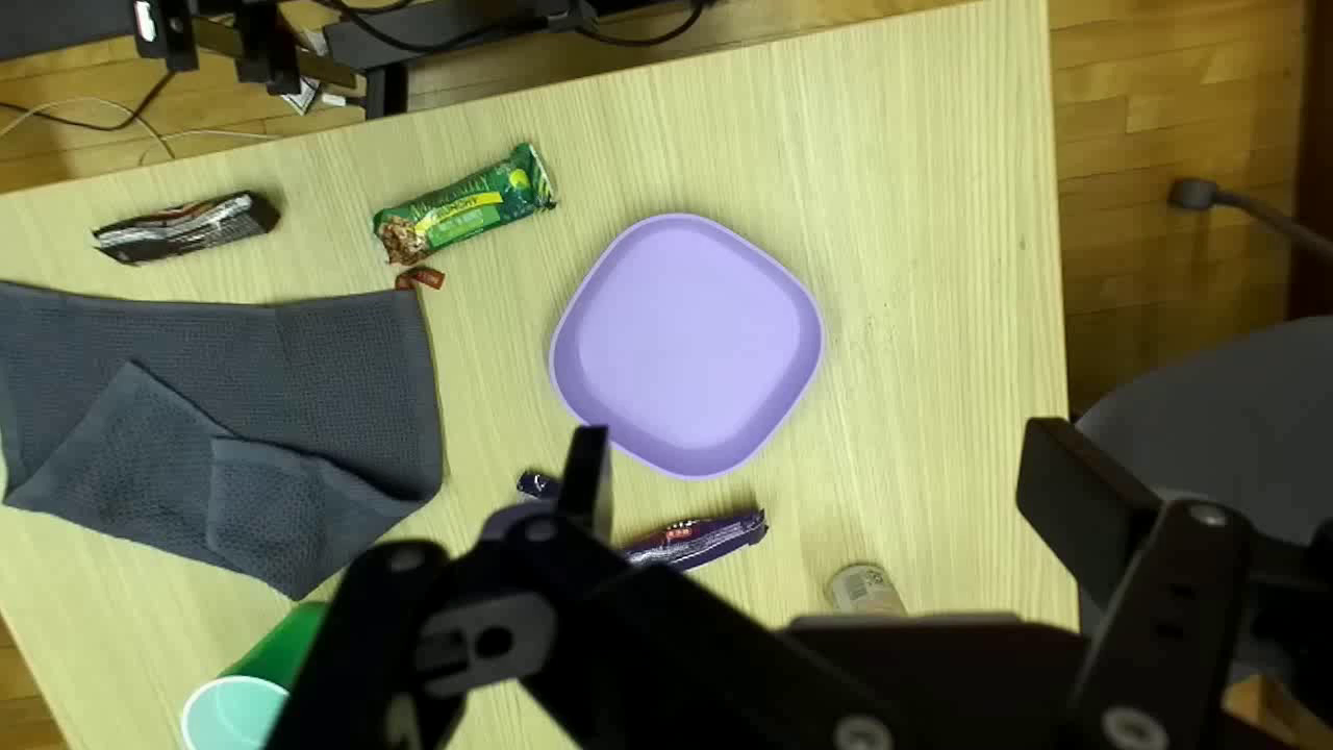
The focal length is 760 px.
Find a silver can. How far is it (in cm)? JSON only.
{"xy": [865, 592], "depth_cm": 61.0}
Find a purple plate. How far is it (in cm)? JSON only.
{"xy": [687, 332], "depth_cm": 58.9}
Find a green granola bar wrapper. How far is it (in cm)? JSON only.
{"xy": [463, 207], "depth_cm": 53.5}
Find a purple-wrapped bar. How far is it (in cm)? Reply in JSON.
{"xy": [701, 539], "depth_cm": 61.0}
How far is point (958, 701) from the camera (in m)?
0.081
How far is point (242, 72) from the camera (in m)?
0.496
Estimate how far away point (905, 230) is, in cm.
56.9
